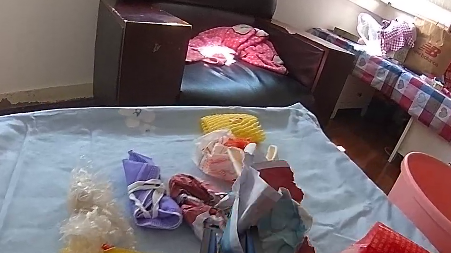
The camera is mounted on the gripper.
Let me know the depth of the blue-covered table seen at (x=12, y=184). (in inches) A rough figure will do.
9 inches.

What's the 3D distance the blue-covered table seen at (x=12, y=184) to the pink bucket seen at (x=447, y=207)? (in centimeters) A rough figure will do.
67 centimeters.

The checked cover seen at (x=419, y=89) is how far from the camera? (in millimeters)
1306 millimeters.

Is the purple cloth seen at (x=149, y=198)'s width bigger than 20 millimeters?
Yes.

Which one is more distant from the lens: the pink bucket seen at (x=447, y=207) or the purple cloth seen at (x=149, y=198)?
The pink bucket.

